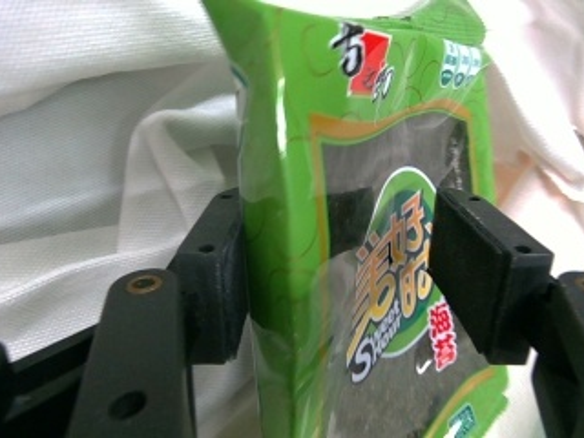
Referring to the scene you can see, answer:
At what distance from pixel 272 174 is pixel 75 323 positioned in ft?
0.209

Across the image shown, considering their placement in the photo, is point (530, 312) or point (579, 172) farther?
point (579, 172)

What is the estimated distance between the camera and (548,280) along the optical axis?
0.233 ft

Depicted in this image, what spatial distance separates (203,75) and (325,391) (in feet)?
0.293

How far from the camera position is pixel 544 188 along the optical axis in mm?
149

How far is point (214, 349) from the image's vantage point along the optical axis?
0.248 feet

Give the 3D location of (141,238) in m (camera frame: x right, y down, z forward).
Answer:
(-0.040, 0.005, 0.108)

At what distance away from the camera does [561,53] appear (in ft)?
0.489

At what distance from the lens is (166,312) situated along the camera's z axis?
0.065 metres

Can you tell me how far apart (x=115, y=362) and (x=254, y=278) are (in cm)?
3.1

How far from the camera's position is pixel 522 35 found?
0.493 feet

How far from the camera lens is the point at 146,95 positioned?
10.9 centimetres

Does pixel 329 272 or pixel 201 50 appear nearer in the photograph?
pixel 329 272

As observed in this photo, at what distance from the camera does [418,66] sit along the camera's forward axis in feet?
0.302

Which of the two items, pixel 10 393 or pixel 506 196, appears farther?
pixel 506 196

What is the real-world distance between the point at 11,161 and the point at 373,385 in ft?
0.344

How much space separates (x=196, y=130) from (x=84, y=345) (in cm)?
6.3

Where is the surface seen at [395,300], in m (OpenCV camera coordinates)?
(0.025, 0.020, 0.095)

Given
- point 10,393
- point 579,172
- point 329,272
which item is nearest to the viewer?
point 10,393

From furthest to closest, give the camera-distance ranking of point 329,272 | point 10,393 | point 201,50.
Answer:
point 201,50 > point 329,272 > point 10,393

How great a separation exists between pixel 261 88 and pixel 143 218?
5.7cm

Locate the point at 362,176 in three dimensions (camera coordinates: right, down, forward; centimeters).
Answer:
(1.5, -0.9, 8.4)

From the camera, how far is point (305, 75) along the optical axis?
70mm
